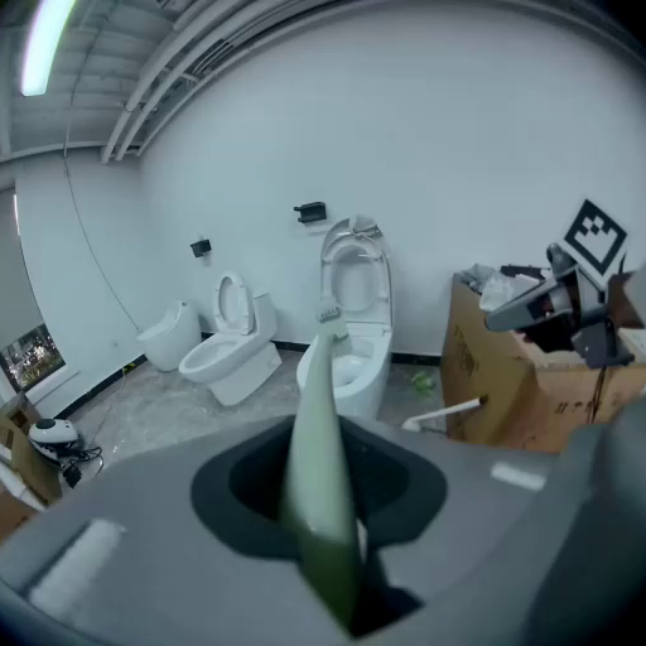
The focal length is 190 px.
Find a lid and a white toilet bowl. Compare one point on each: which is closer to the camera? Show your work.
Lid: at (231, 294), depth ~ 124.5 cm
White toilet bowl: at (169, 340), depth ~ 157.9 cm
Compare the depths: 124.5 < 157.9
Closer to the camera: lid
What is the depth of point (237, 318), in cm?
123.6
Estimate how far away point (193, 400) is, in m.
1.273
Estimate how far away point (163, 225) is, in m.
1.764
